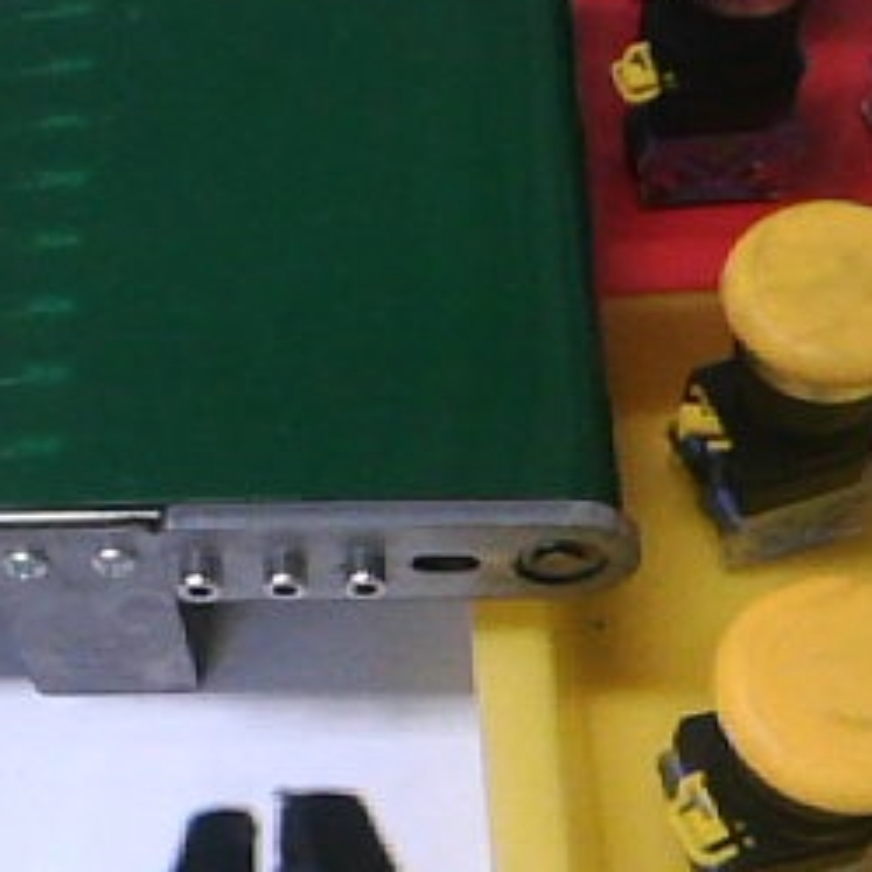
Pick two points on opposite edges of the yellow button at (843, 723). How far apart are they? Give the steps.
Physical size: about 3.7 cm
Edge pixels: (843, 579), (843, 814)
Size in pixels = 814 - 579 = 235 px
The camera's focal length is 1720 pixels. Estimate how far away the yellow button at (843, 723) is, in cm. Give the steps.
Distance = focal length * physical size / size in pixels = 1720 * 3.7 / 235 = 27.1 cm
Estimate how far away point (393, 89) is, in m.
0.338
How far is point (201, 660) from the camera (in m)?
0.356
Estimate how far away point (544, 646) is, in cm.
31.7
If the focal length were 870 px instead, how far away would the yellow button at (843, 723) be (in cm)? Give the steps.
Distance = focal length * physical size / size in pixels = 870 * 3.7 / 235 = 13.7 cm
